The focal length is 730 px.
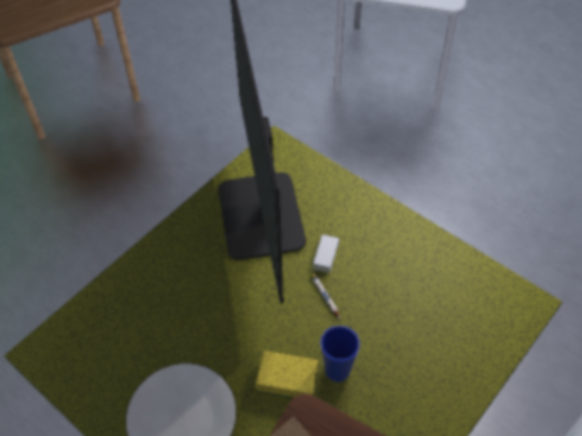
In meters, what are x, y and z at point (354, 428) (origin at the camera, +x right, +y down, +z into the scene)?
(0.099, 0.328, 1.158)

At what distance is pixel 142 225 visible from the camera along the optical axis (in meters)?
2.438

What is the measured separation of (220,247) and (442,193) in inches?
45.30

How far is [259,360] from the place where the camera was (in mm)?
1421

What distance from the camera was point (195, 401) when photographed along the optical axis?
1.370 m

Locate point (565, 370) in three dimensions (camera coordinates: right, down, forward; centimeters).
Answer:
(78.2, 43.5, 211.8)

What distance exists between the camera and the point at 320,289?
150.3 centimetres

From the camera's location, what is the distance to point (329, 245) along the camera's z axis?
1.550 metres

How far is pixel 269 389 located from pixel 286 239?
1.137ft

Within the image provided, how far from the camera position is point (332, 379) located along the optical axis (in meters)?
1.391

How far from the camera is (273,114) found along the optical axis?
2.739m

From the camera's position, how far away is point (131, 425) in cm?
132.7

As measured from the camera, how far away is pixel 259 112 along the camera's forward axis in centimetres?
121.5

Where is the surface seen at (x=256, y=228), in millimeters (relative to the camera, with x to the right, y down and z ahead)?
(-75, 24, 1594)
